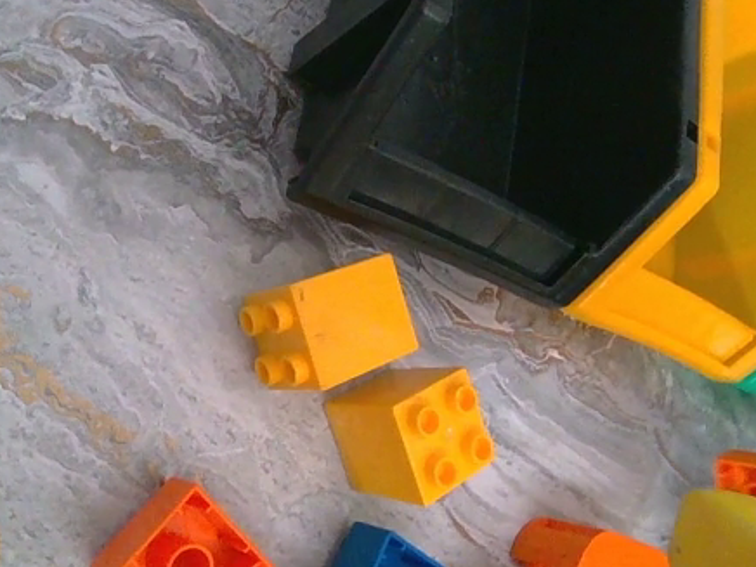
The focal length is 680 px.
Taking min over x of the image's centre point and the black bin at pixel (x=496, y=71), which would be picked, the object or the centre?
the centre
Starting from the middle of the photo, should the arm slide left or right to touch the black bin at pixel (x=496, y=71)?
right
